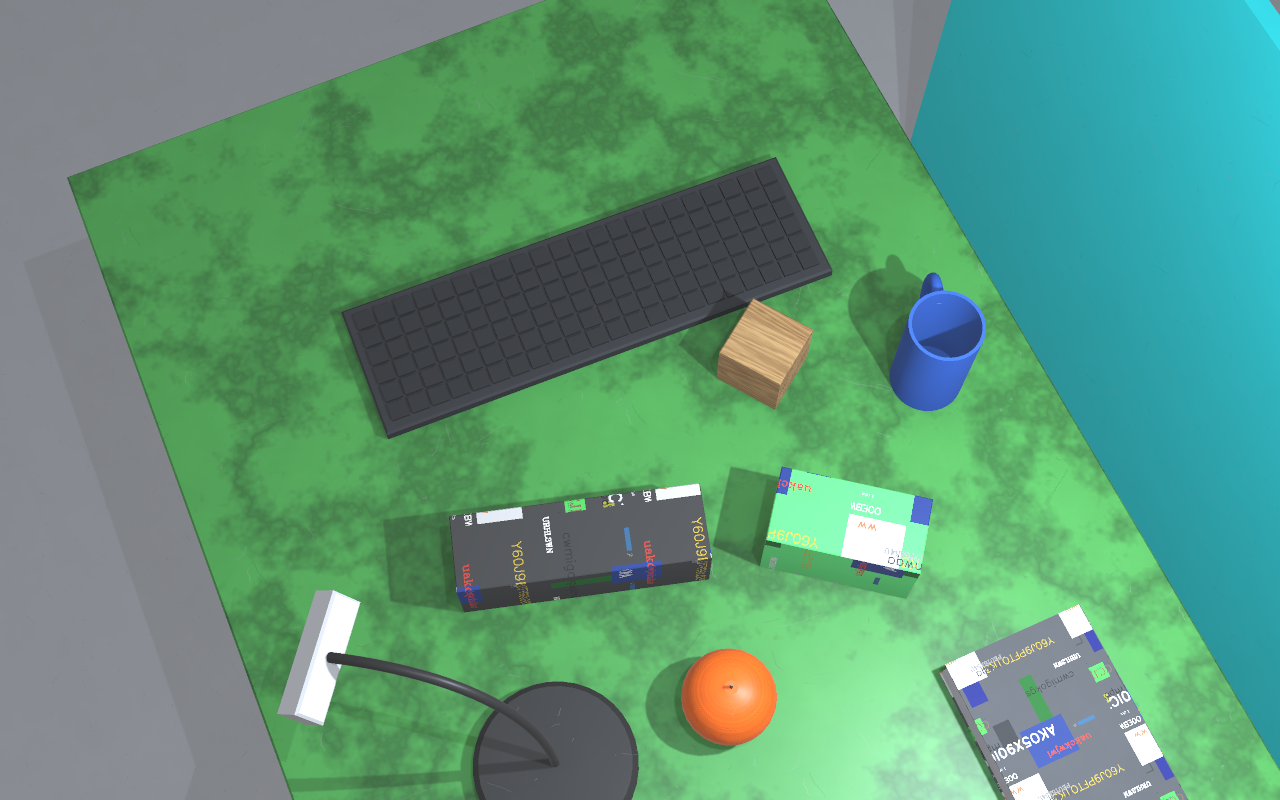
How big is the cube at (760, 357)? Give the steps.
Physical size ≈ 7.7 cm
Endpoints: (743, 391), (783, 315)
Size in the image = sqrt((783 - 743)^2 + (391 - 315)^2) = 86 px
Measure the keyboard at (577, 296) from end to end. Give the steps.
Physical size ≈ 43.2 cm
Endpoints: (365, 375), (803, 213)
Size in the image = sqrt((803 - 365)^2 + (375 - 213)^2) = 467 px
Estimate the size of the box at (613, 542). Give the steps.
Physical size ≈ 21.1 cm
Endpoints: (454, 564), (707, 530)
Size in the image = sqrt((707 - 454)^2 + (564 - 530)^2) = 255 px
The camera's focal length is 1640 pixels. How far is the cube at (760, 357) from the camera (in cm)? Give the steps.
Distance = focal length * physical size / size in the image = 1640 * 7.7 / 86 = 146.8 cm
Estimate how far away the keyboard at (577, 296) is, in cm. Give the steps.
Distance = focal length * physical size / size in the image = 1640 * 43.2 / 467 = 151.7 cm
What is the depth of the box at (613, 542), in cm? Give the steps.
Distance = focal length * physical size / size in the image = 1640 * 21.1 / 255 = 135.7 cm
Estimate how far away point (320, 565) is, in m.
1.419
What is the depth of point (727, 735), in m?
1.311
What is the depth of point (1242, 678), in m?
1.992
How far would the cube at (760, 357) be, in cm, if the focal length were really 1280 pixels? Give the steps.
Distance = focal length * physical size / size in the image = 1280 * 7.7 / 86 = 114.6 cm
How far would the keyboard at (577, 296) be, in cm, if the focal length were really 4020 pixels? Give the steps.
Distance = focal length * physical size / size in the image = 4020 * 43.2 / 467 = 371.9 cm
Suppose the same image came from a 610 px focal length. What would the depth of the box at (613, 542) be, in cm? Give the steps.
Distance = focal length * physical size / size in the image = 610 * 21.1 / 255 = 50.5 cm
